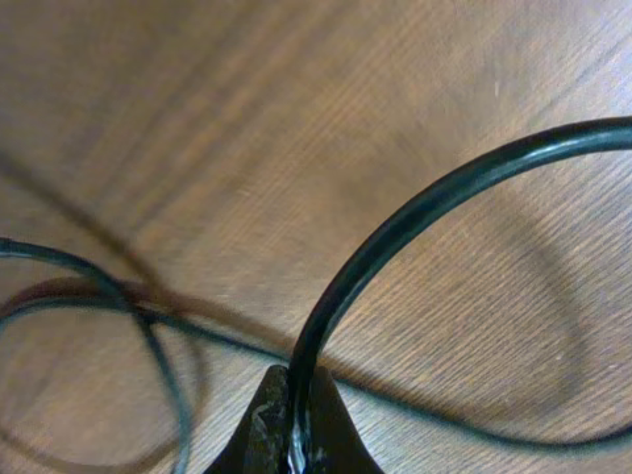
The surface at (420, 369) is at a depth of 6.5 inches.
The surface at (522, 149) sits 3.0 inches from the camera.
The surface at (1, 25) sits 6.1 inches from the camera.
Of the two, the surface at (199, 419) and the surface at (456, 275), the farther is the surface at (199, 419).
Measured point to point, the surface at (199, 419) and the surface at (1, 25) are 6.9 inches apart.
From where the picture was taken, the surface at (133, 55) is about 6.0 inches away.
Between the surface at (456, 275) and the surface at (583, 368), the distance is 2.3 inches.
